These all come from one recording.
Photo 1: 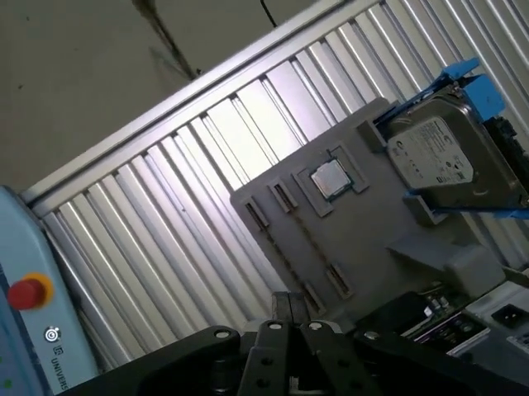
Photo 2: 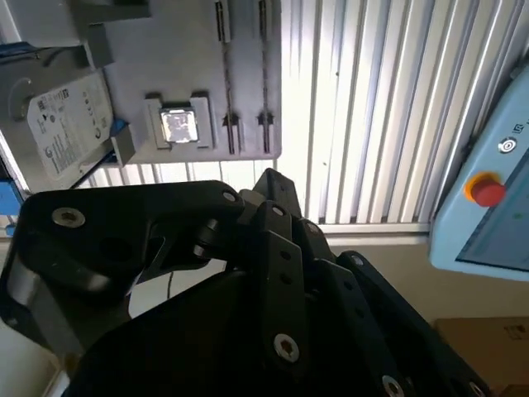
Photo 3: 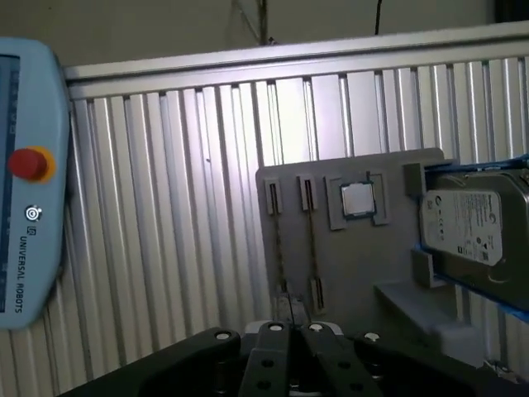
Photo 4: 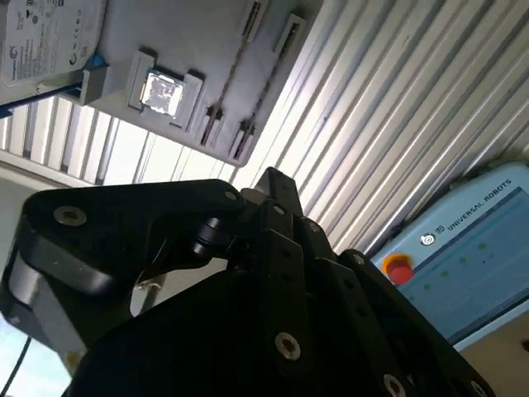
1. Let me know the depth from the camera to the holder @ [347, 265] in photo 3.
35.7 cm, roughly.
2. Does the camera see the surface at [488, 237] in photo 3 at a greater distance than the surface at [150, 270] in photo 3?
No
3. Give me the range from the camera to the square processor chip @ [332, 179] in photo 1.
Somewhere near 34.6 cm.
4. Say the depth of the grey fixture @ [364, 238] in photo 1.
The camera is 35.8 cm from the grey fixture @ [364, 238] in photo 1.
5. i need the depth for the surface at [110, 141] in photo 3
Close to 35.6 cm.
